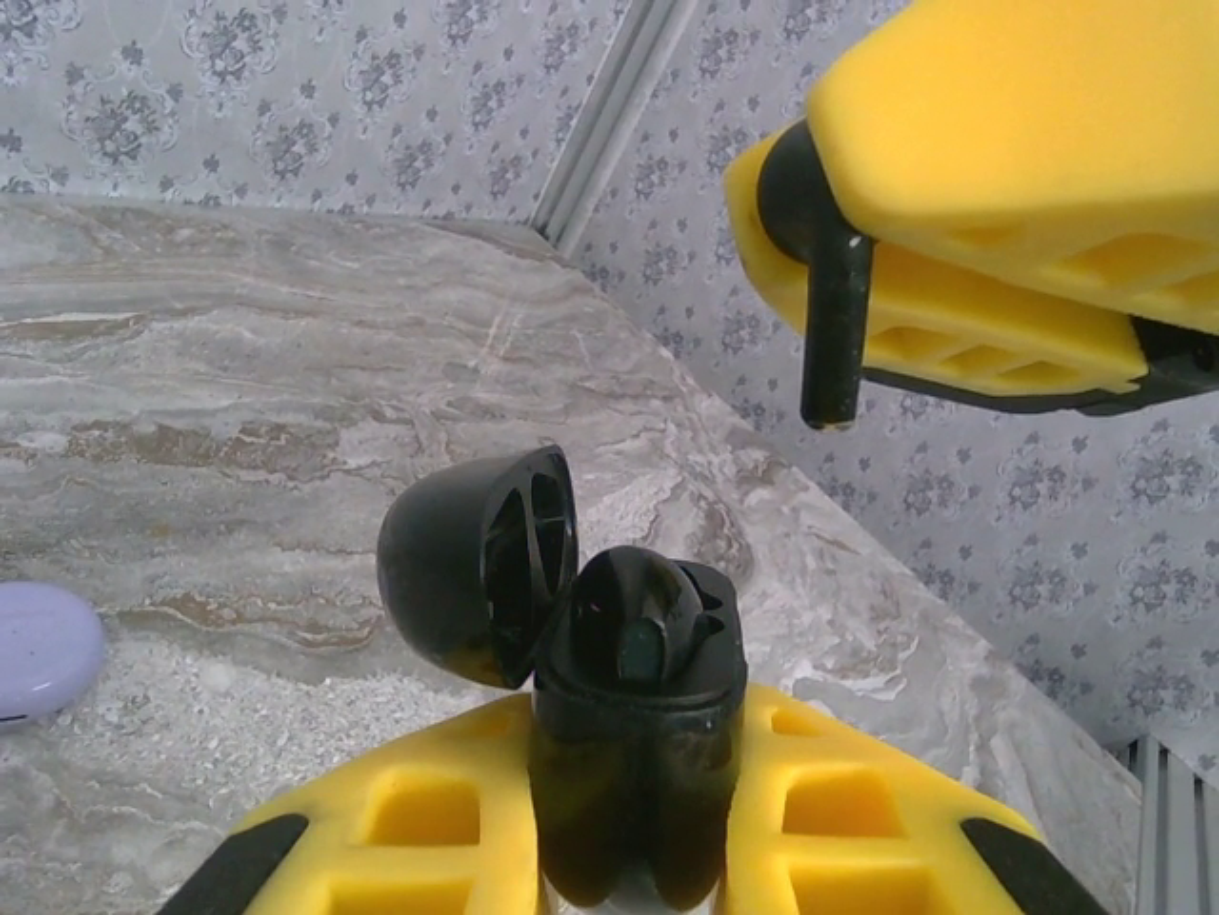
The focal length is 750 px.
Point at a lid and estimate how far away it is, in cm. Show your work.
Pixel: (52, 639)
Edges: (52, 586), (52, 711)
Apparent size = 711 - 586 = 125 px
Physical size ≈ 4.3 cm
Depth = focal length * physical size / apparent size = 750 * 4.3 / 125 = 25.8 cm
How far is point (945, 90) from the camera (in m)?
0.066
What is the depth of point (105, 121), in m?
0.460
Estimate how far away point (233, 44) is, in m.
0.482
